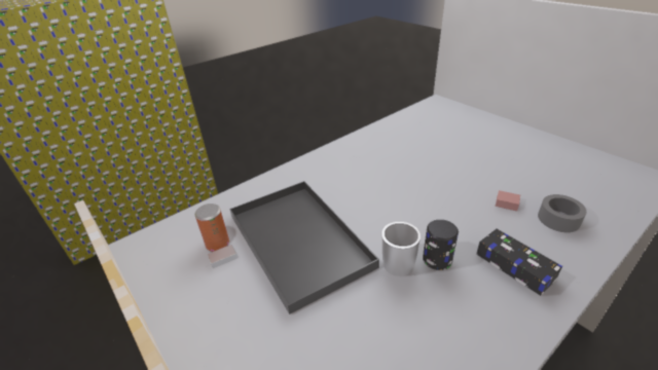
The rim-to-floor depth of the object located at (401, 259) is 10.2 centimetres.
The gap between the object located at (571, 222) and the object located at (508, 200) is 5.3 centimetres.
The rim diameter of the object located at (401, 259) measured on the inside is 8.1 centimetres.
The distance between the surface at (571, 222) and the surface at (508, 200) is 16.2 centimetres.
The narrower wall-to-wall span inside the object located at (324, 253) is 24.5 centimetres.
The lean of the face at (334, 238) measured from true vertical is 90 degrees.
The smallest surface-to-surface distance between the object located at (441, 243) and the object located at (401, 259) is 1.9 centimetres.
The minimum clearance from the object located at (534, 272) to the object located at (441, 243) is 6.6 centimetres.
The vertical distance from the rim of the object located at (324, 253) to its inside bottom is 2.9 centimetres.
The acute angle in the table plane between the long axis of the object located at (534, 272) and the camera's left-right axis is 52 degrees.
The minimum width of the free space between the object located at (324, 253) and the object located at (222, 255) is 4.0 centimetres.
